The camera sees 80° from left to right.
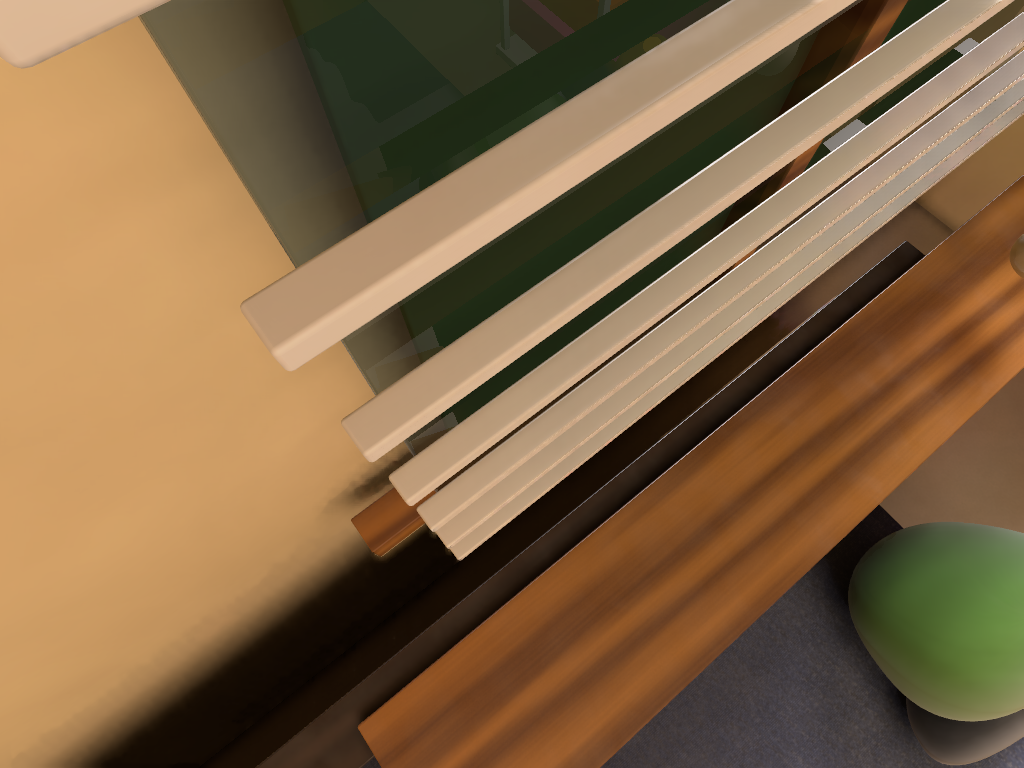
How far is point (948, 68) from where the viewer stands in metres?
0.402

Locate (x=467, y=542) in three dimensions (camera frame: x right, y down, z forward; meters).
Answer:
(-0.040, 0.142, 0.547)

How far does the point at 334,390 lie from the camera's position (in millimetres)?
440

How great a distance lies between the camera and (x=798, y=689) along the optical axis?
2.899 ft

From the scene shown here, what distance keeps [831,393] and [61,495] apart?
685 millimetres

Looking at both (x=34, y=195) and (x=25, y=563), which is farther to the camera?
(x=25, y=563)

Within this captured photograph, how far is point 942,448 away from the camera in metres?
1.505

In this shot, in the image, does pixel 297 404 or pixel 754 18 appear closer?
pixel 754 18

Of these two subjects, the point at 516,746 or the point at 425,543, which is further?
the point at 425,543

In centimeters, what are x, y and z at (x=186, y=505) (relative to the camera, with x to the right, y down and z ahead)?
(-22.9, 8.5, 42.8)

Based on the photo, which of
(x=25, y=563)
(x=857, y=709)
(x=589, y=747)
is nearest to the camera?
(x=25, y=563)

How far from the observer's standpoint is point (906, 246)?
75.3 centimetres

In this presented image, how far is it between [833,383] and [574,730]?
0.449 m

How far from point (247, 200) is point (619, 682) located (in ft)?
1.677

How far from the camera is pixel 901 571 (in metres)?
0.787

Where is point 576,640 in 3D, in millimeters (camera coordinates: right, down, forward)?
(61, 243, 577)

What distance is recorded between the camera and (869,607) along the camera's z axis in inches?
31.56

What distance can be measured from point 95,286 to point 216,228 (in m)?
0.053

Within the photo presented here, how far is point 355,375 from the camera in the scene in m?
0.443

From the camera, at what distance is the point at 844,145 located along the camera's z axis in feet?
1.245

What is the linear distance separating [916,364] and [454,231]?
0.702 meters

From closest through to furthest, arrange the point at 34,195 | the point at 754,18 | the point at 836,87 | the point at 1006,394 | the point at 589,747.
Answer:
the point at 754,18, the point at 34,195, the point at 836,87, the point at 589,747, the point at 1006,394

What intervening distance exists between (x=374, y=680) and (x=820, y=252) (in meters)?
0.576
